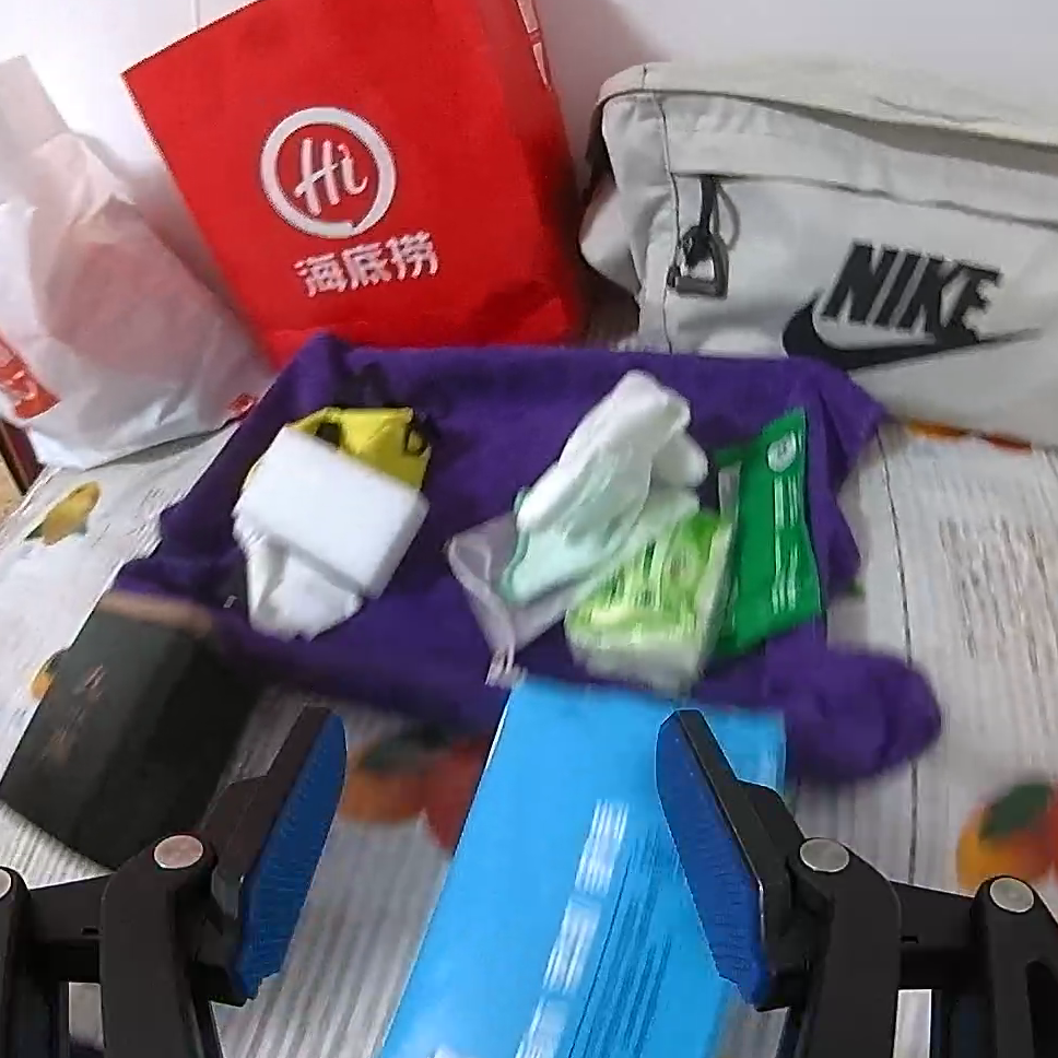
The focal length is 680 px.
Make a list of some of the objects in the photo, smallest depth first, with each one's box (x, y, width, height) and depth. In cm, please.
1. green snack packet: [715, 409, 108, 247], 24.7 cm
2. green snack packet: [564, 512, 168, 181], 25.0 cm
3. white tissue pack: [234, 428, 193, 208], 30.3 cm
4. yellow packet: [289, 407, 142, 84], 34.9 cm
5. purple cloth: [117, 337, 823, 443], 38.9 cm

